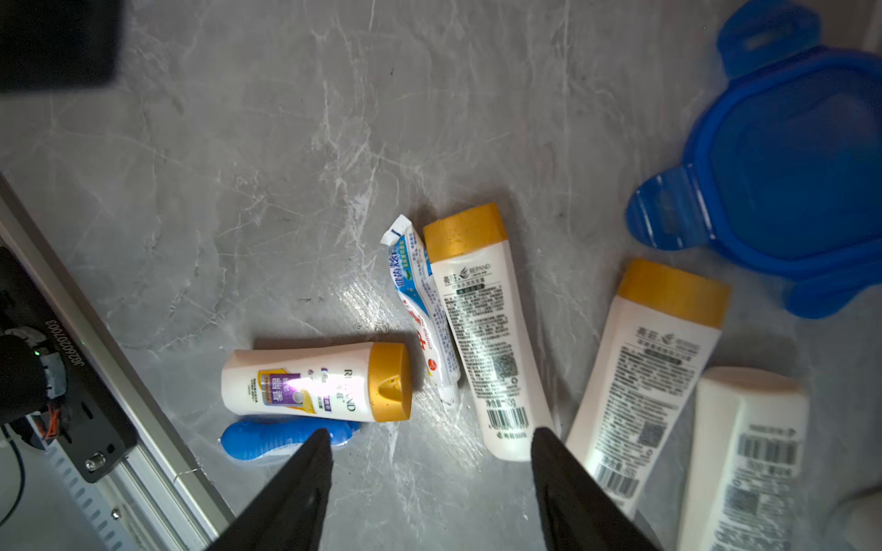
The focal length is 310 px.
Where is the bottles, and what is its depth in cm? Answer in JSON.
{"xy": [482, 334], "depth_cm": 14.9}
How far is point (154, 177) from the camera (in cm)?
21.5
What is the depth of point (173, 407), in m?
0.241
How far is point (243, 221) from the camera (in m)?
0.203
